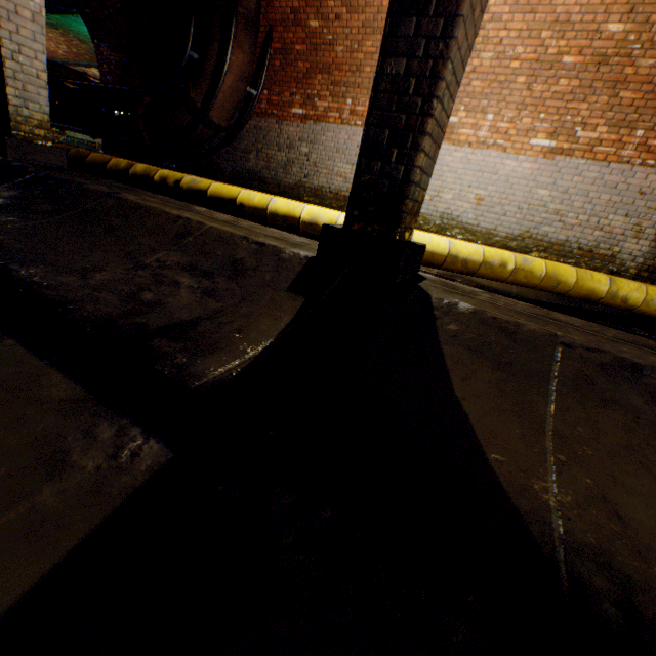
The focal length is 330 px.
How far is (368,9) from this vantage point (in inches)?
230

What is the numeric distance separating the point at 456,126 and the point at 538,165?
162 centimetres

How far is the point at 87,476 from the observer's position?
0.95 m

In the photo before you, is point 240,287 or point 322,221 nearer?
point 240,287

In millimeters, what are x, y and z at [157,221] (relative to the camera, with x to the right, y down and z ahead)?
(-1415, -879, 2719)

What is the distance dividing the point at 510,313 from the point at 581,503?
1.19 meters

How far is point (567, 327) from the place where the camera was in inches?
78.1

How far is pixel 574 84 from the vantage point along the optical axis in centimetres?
515

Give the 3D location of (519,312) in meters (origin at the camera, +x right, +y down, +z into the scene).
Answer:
(1.22, -0.10, 2.10)

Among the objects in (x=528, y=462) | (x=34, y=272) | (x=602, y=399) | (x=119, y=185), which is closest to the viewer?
(x=528, y=462)

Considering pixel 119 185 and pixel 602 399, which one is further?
pixel 119 185

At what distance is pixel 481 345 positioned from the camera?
171cm

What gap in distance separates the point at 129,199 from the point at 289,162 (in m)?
5.63

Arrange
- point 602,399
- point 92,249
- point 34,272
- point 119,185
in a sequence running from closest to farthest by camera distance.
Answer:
1. point 602,399
2. point 34,272
3. point 92,249
4. point 119,185

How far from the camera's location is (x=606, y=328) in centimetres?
223

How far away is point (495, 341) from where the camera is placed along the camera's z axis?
1.73m

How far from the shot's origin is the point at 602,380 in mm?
1545

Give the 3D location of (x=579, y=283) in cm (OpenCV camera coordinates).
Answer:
(342, -61, 446)

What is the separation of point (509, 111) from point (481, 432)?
6529 mm

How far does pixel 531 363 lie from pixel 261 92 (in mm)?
8692

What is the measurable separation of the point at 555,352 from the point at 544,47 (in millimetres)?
6052

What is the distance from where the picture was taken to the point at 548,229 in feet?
19.2
